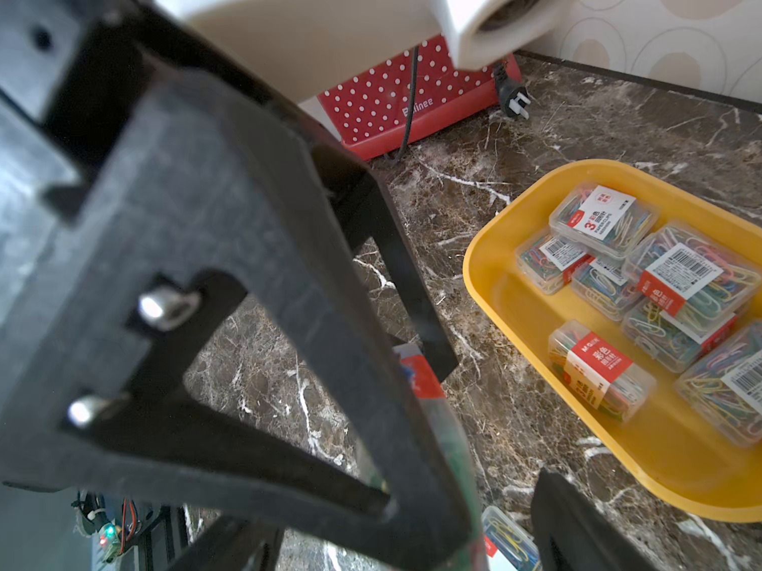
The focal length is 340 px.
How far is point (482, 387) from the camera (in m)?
0.311
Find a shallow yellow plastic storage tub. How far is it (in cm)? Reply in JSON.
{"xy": [729, 483], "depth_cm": 20.9}
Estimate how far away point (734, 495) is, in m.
0.191
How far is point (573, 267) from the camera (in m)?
0.302
